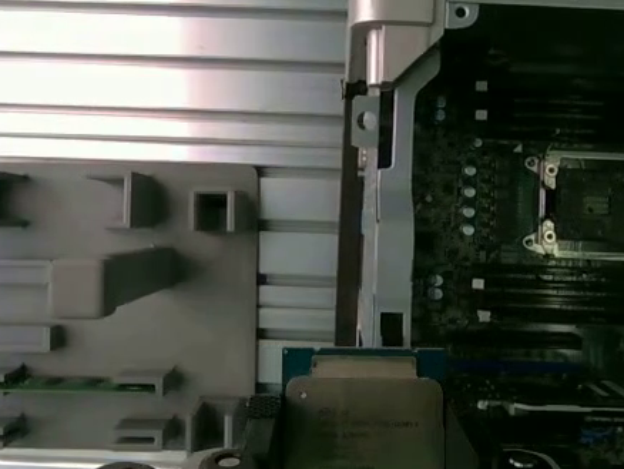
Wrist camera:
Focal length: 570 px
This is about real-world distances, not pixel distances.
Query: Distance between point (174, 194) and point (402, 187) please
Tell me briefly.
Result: Somewhere around 212 millimeters.
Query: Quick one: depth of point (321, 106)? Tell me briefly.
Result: Roughly 418 millimeters.
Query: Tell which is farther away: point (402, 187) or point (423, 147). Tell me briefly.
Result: Farther: point (423, 147)
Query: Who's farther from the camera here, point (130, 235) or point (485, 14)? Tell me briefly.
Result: Point (130, 235).
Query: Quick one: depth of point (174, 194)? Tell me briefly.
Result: Depth: 417 millimeters.
